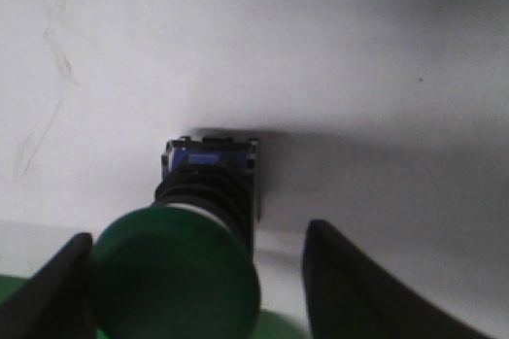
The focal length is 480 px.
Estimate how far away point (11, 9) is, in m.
0.176
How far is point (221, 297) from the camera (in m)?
0.099
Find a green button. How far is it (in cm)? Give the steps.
Location: (175, 292)
Endpoints: (90, 288), (258, 288)
Apparent size = 258 - 90 = 168 px
Actual size: about 3.7 cm
Depth = focal length * actual size / apparent size = 480 * 3.7 / 168 = 10.6 cm
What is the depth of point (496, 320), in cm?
16.8
